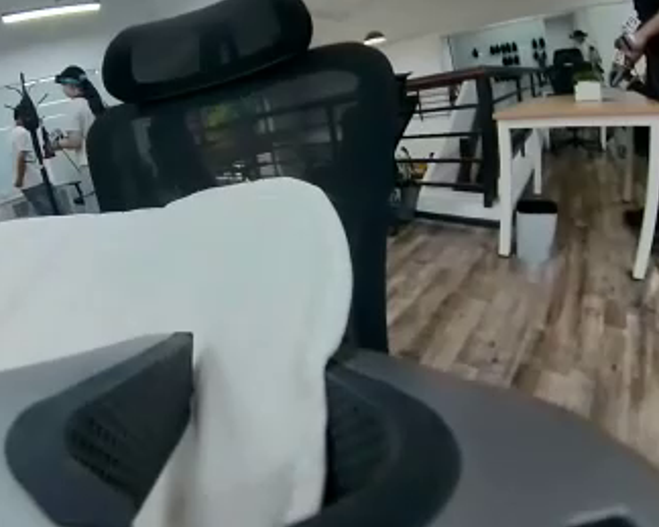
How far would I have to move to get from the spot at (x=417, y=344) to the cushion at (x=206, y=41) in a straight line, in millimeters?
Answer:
The segment joining the spot at (x=417, y=344) and the cushion at (x=206, y=41) has a length of 1182mm.
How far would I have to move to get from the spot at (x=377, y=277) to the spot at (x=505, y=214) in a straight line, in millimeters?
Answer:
The segment joining the spot at (x=377, y=277) and the spot at (x=505, y=214) has a length of 1445mm.
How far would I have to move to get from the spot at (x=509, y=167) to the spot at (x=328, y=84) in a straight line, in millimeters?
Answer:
The segment joining the spot at (x=509, y=167) and the spot at (x=328, y=84) has a length of 1384mm.
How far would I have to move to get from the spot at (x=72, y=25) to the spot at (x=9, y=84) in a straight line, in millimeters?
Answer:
The segment joining the spot at (x=72, y=25) and the spot at (x=9, y=84) has a length of 1318mm.
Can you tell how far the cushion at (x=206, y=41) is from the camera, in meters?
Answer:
The distance between the lens and the cushion at (x=206, y=41) is 0.364m.
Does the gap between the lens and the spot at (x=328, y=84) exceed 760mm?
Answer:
no
